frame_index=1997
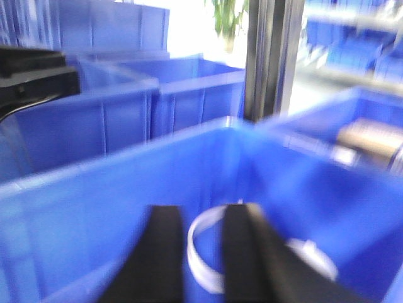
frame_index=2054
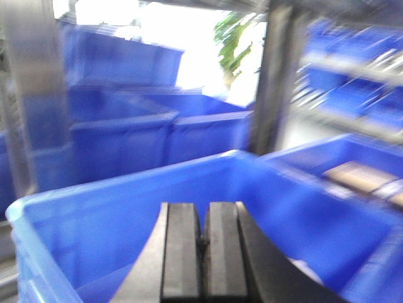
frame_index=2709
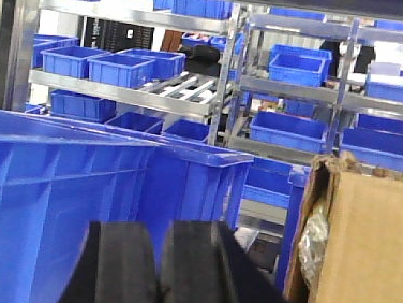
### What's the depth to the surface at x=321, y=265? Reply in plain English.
It's about 31.9 cm away.

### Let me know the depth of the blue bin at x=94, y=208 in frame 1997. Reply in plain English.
That's 37.1 cm.

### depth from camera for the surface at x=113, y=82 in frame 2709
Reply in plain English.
About 261.8 cm from the camera.

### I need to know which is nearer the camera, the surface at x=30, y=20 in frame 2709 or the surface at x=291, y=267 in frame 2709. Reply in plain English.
That's the surface at x=291, y=267 in frame 2709.

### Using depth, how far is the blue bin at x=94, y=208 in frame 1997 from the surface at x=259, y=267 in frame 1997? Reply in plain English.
About 32.7 cm apart.

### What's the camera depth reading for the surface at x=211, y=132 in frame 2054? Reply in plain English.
Around 85.2 cm.

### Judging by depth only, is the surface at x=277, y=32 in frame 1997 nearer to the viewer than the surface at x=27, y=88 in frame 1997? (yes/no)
no

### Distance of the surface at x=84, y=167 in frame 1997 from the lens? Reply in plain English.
35.1 cm or so.

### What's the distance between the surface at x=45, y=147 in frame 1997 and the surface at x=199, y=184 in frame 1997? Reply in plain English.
Roughly 26.4 cm.

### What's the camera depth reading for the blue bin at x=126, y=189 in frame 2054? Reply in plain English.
44.0 cm.

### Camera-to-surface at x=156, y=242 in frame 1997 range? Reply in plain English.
It's roughly 8.7 cm from the lens.

